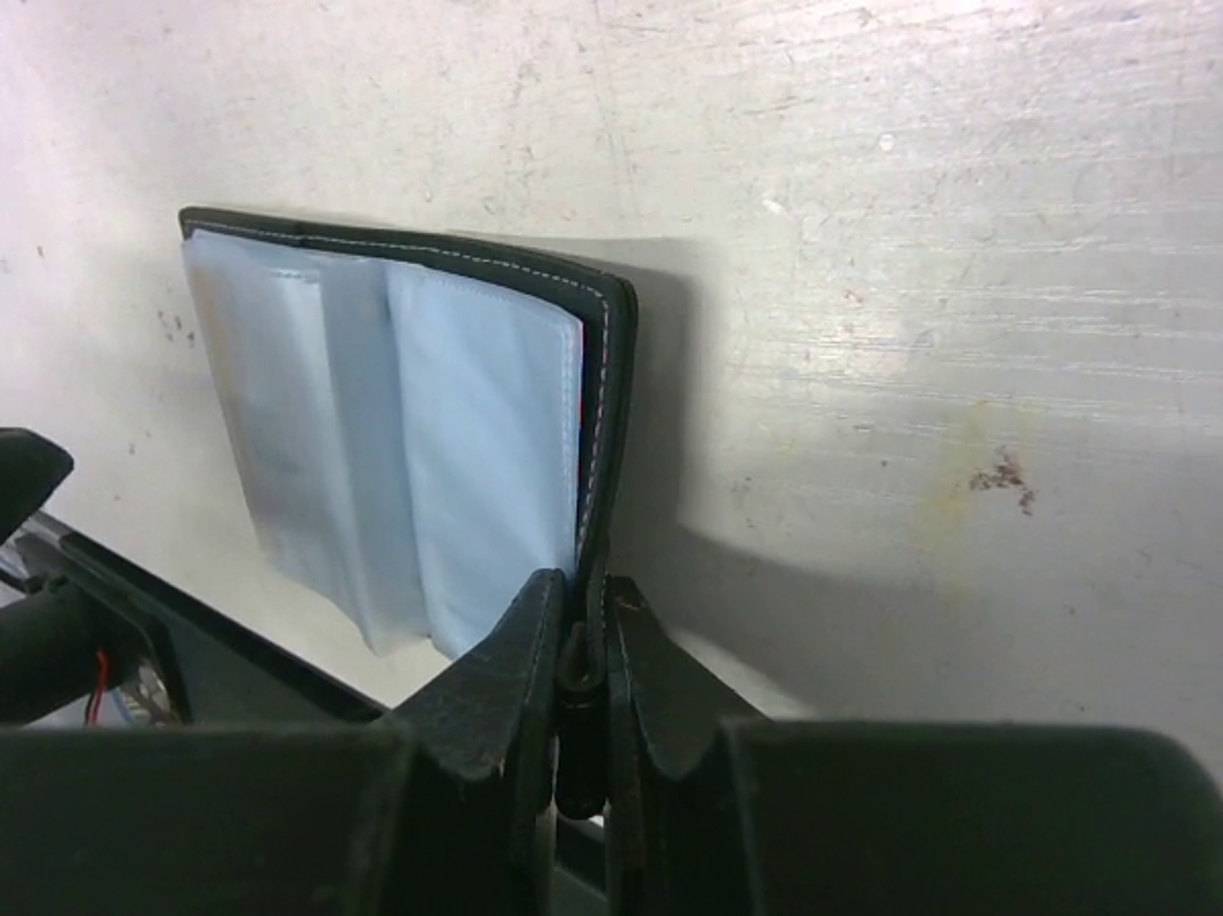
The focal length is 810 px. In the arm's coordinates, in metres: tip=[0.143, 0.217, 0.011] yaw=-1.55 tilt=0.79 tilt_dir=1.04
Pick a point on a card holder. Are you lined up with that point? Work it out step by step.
Card holder: at (424, 389)
Going straight down, the gripper lands at: (616, 567)
Gap right in the picture ~ -0.045 m
Gap up in the picture ~ 0.028 m
Picture right, in the arm's axes = (cos(yaw), sin(yaw)) = (cos(-1.55), sin(-1.55)) = (0.021, -1.000)
Picture up, in the arm's axes = (-sin(yaw), cos(yaw)) = (1.000, 0.021)
Move = gap right * picture right + gap up * picture up = -0.045 * (0.021, -1.000) + 0.028 * (1.000, 0.021) = (0.027, 0.046) m
Goal = tip + move = (0.143, 0.217) + (0.027, 0.046) = (0.170, 0.263) m
Length of the move = sqrt(0.027**2 + 0.046**2) = 0.053 m
Lined up (within 0.02 m)? 0.053 >= 0.02, so no
